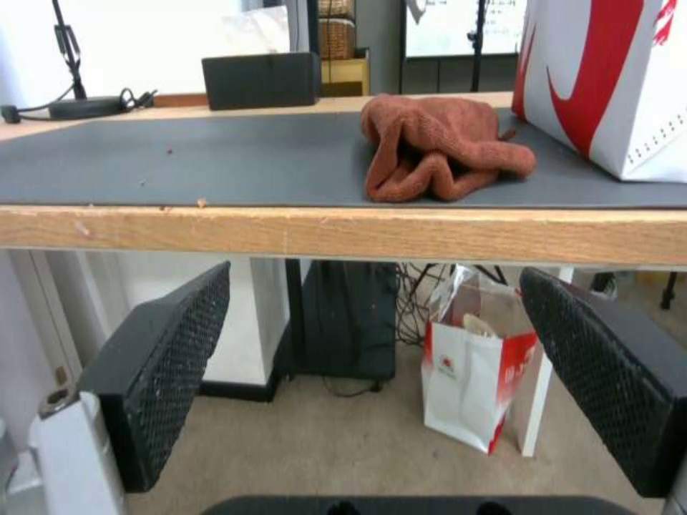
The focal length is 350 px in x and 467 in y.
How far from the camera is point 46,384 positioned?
1.035 m

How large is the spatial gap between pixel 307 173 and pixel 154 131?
37.3 cm

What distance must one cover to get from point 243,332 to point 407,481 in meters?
0.617

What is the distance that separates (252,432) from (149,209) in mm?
1010

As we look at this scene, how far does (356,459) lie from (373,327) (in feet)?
1.315

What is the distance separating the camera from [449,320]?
114.7cm

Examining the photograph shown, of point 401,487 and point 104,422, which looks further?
point 401,487

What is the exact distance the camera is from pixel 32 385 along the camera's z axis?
39.36 inches

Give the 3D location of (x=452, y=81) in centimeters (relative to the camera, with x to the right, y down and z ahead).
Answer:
(77.5, -97.2, 246.9)

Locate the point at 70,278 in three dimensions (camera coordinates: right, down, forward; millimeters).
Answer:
(-906, 35, 1154)

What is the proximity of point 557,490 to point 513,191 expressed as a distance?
3.222 ft

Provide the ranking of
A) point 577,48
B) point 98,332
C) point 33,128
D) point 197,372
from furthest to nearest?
point 98,332
point 33,128
point 577,48
point 197,372

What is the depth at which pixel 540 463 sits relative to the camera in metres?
1.007

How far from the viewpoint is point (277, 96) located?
0.733 meters

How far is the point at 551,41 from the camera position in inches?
13.43

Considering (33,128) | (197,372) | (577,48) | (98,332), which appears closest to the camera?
(197,372)

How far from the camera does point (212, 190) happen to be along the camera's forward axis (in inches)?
10.83

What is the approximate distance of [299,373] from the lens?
4.069ft

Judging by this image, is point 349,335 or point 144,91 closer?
point 144,91

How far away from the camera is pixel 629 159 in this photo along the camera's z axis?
0.789 feet

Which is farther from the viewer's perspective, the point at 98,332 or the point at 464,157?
the point at 98,332

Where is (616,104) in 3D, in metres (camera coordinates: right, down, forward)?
(0.198, -0.087, 0.250)

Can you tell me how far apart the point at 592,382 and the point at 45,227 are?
0.345 m
